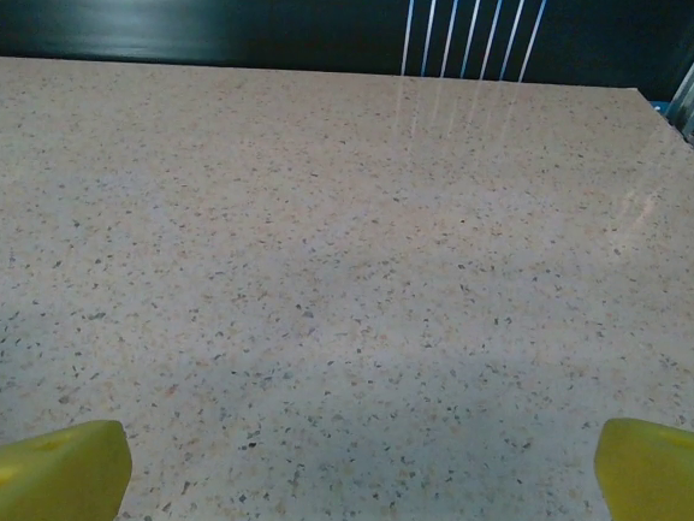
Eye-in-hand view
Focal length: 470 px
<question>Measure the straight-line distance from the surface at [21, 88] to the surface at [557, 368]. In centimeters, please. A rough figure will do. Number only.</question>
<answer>44</answer>
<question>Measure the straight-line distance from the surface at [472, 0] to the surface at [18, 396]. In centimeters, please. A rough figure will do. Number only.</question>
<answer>42</answer>
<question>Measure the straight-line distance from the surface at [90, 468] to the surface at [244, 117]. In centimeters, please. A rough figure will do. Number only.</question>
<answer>32</answer>
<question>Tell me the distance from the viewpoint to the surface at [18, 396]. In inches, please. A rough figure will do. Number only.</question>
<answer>8</answer>
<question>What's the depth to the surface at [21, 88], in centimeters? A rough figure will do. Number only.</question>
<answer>38</answer>
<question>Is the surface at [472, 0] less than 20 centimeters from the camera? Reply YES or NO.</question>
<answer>NO</answer>
